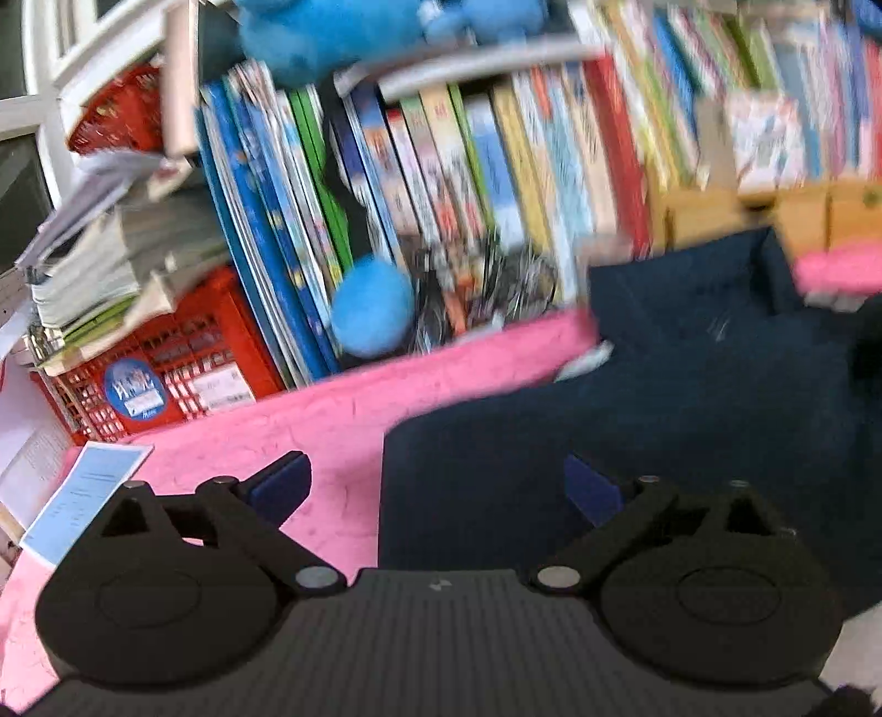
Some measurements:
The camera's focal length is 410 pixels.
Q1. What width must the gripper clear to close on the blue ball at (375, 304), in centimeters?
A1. 6.3 centimeters.

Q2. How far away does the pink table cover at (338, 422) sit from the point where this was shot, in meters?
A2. 0.296 meters.

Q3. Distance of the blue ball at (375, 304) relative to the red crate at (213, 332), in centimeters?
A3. 15.0 centimeters.

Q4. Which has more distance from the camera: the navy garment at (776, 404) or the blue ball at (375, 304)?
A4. The blue ball.

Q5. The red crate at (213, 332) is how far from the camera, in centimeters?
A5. 32.0 centimeters.

